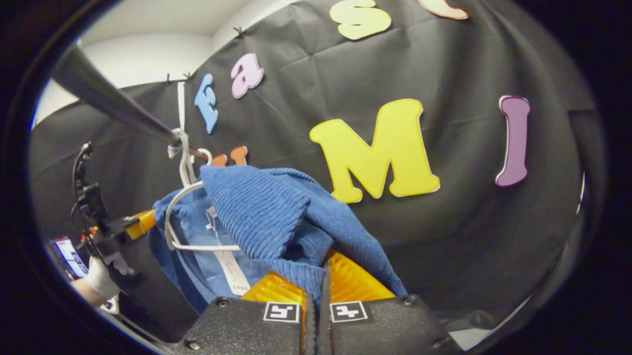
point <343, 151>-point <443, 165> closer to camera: point <443, 165>
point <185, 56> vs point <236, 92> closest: point <236, 92>
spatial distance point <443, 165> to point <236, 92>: 871 mm
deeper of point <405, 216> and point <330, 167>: point <330, 167>
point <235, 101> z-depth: 760 mm
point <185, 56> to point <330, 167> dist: 1967 mm
